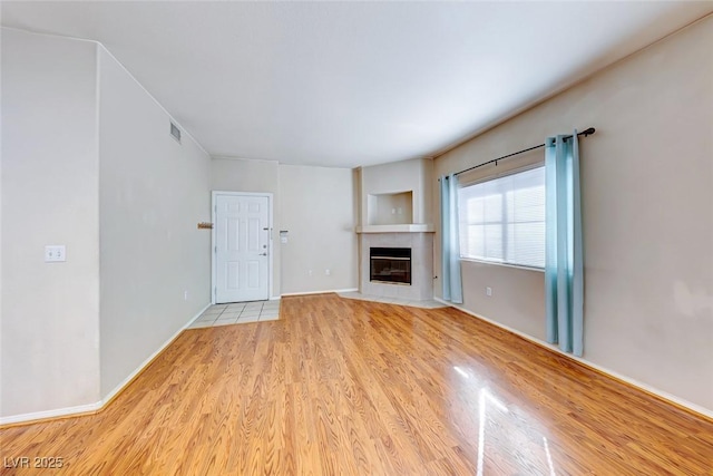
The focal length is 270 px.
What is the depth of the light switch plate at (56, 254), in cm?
178.1
